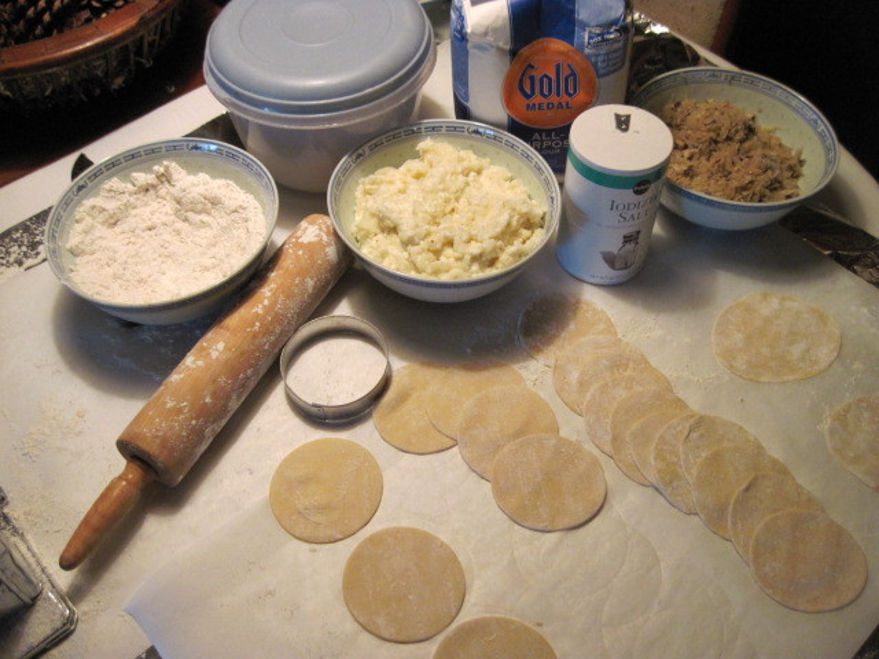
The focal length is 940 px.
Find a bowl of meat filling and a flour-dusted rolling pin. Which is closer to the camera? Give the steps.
Bowl of meat filling: pixel (739, 147), depth ≈ 74.9 cm
Flour-dusted rolling pin: pixel (216, 375), depth ≈ 65.3 cm
Compare the depths: 65.3 < 74.9
Closer to the camera: flour-dusted rolling pin
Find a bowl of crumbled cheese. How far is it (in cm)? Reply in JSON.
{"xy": [445, 207], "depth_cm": 70.8}
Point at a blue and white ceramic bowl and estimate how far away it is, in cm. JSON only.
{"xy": [407, 150], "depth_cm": 77.2}
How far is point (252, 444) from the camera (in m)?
0.672
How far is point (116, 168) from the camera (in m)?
0.739
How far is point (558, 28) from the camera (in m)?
0.717
